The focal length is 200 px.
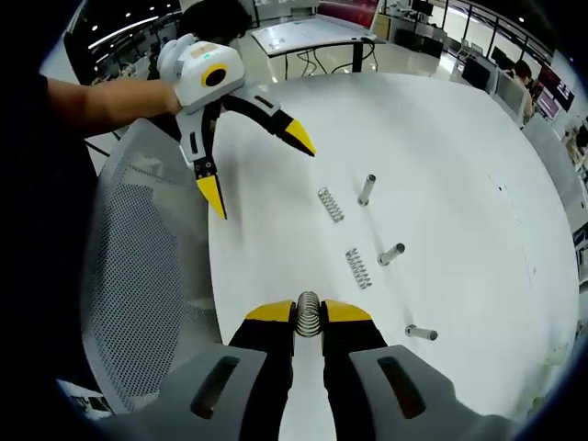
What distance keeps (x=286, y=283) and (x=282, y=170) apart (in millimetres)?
176

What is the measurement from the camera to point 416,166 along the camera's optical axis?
295mm

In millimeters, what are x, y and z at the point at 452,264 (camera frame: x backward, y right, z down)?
(-218, 220, 68)

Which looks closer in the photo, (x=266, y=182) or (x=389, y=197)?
(x=389, y=197)

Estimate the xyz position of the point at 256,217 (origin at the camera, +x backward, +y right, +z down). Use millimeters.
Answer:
(-276, -65, -1)

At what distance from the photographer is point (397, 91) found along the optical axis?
414 mm

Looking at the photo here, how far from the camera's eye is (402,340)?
0.609 feet

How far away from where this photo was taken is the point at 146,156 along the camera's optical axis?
0.729 ft

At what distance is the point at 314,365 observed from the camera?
0.185 m

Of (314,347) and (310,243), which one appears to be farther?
(310,243)

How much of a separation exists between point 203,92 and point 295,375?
1.079 ft

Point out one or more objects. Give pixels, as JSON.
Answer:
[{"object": "mesh chair", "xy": [146, 267]}]

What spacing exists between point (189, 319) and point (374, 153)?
40.7cm

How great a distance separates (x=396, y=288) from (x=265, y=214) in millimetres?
204

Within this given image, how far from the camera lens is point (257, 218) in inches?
10.84

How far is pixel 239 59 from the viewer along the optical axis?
0.445ft

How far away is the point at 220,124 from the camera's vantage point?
387mm

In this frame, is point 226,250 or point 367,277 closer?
point 367,277
